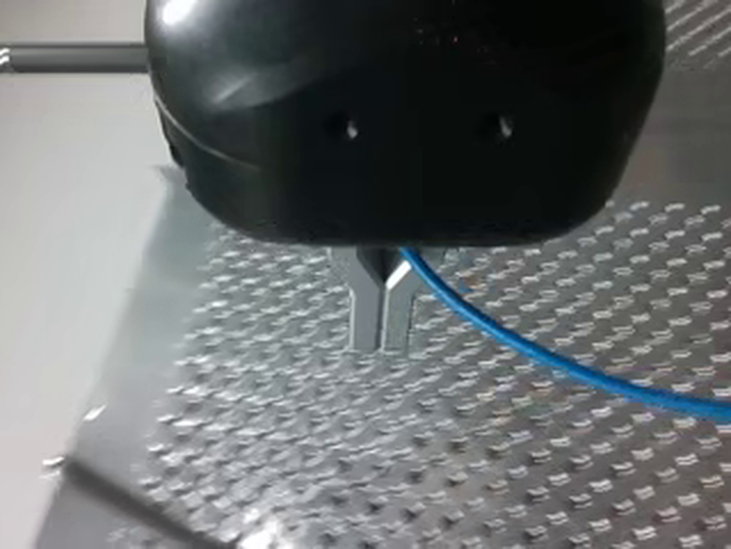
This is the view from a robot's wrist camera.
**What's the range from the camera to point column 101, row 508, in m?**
Roughly 0.390 m.

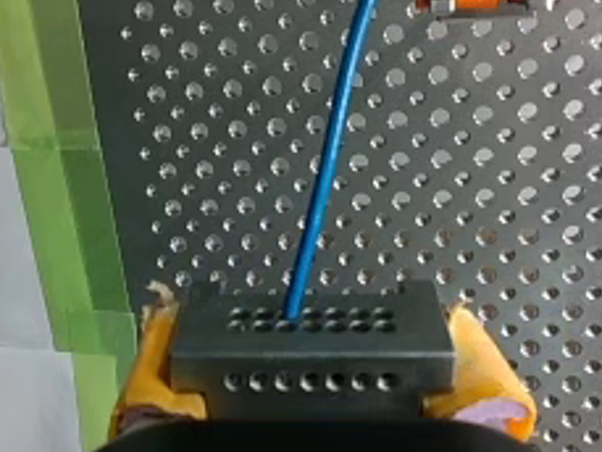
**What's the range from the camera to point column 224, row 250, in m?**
Roughly 0.417 m.

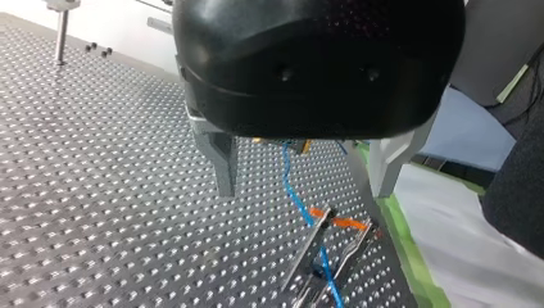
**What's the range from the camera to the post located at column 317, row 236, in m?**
Roughly 0.205 m.

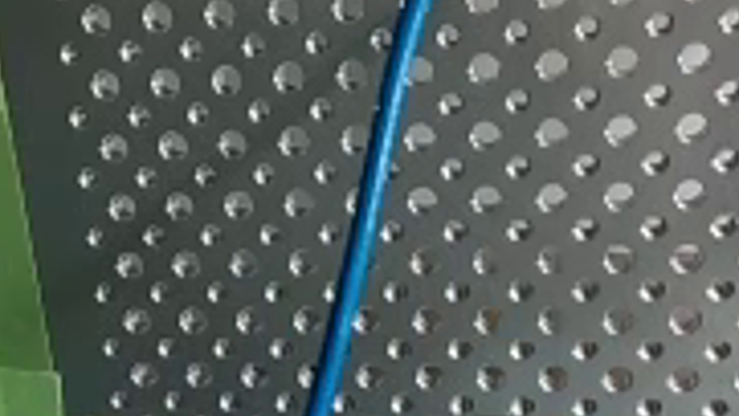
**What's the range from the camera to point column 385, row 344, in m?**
Roughly 0.403 m.

